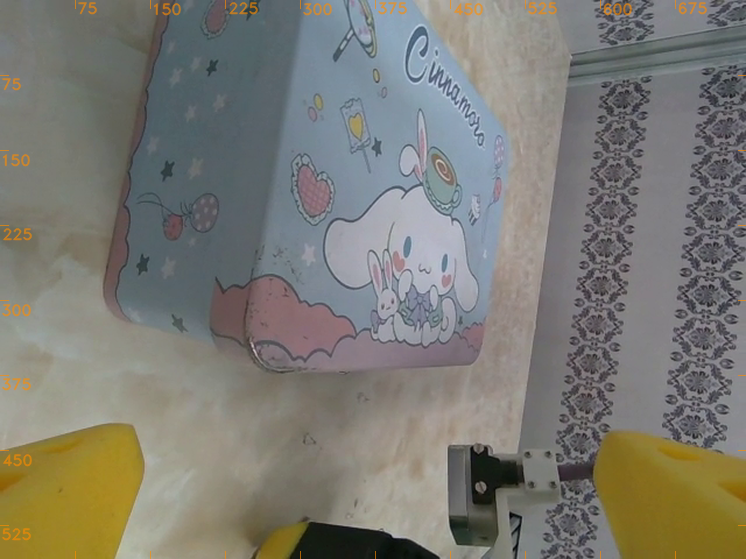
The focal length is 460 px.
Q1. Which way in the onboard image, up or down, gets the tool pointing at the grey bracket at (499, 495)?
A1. Down.

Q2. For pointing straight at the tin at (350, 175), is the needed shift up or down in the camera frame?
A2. Up.

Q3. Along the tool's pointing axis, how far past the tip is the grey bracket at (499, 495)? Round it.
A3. 0.08 m.

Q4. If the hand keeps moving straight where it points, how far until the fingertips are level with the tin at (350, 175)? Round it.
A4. 0.07 m.

